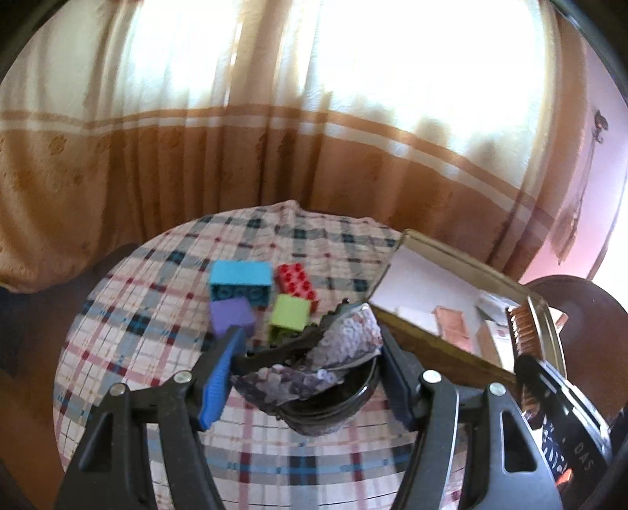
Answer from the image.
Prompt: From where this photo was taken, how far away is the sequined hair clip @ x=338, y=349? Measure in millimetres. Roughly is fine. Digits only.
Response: 93

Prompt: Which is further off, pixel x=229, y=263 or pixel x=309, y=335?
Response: pixel x=229, y=263

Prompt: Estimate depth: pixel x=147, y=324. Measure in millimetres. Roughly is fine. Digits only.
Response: 195

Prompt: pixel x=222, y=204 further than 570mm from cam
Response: Yes

